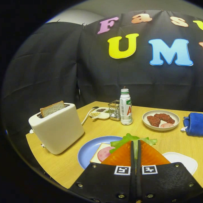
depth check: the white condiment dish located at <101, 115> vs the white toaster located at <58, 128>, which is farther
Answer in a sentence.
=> Looking at the white condiment dish located at <101, 115> and the white toaster located at <58, 128>, the one further back is the white condiment dish.
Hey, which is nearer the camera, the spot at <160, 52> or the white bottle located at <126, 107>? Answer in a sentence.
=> Of the spot at <160, 52> and the white bottle located at <126, 107>, nearest the camera position is the white bottle located at <126, 107>.
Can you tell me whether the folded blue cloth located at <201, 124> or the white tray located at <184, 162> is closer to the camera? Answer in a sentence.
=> Checking the folded blue cloth located at <201, 124> against the white tray located at <184, 162>, the one with less depth is the white tray.
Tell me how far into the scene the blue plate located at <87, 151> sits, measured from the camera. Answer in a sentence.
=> The blue plate located at <87, 151> sits 0.293 metres from the camera.
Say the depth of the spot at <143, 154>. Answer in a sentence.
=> In this image, the depth of the spot at <143, 154> is roughly 0.085 metres.
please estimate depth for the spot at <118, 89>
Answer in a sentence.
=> The spot at <118, 89> lies at roughly 0.826 metres from the camera.
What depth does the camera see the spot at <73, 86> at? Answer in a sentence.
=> The z-distance from the camera to the spot at <73, 86> is 1.114 metres.
